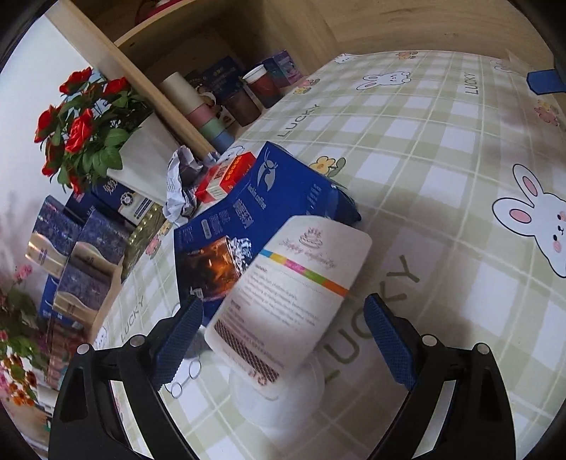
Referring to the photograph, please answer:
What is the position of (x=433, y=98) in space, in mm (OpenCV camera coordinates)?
(186, -167, 178)

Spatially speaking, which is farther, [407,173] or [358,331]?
[407,173]

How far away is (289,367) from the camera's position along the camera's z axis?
0.333ft

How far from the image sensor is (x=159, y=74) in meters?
0.492

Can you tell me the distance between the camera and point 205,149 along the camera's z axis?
401 millimetres

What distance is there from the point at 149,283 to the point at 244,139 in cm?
29.8

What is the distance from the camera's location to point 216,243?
195mm

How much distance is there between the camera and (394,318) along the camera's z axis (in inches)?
3.16

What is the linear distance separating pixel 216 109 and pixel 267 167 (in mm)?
513

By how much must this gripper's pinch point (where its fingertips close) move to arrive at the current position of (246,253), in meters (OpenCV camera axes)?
(-0.029, -0.020, 0.045)

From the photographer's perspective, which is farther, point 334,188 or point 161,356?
point 334,188

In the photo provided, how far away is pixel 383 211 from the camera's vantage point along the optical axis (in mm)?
146

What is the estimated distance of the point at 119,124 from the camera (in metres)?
0.276

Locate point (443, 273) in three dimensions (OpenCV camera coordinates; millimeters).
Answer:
(95, 23, 100)

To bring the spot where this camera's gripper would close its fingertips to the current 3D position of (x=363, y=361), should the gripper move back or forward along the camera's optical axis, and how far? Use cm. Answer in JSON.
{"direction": "back", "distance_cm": 3.1}

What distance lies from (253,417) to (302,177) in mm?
174

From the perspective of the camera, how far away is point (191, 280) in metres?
0.166

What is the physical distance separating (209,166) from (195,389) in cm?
30.8

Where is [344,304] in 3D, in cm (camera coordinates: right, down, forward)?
(3.9, 4.3, 12.6)

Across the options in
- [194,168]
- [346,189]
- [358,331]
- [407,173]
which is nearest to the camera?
[358,331]

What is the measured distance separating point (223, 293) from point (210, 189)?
0.167 m

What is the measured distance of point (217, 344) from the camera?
120mm

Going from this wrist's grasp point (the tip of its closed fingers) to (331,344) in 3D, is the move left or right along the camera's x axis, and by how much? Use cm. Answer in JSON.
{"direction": "right", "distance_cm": 3.0}

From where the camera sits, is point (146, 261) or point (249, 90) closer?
point (146, 261)

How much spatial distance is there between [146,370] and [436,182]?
0.204 metres

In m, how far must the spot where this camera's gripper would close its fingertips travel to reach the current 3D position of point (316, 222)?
0.048

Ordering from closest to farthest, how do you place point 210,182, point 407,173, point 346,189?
point 407,173 → point 346,189 → point 210,182
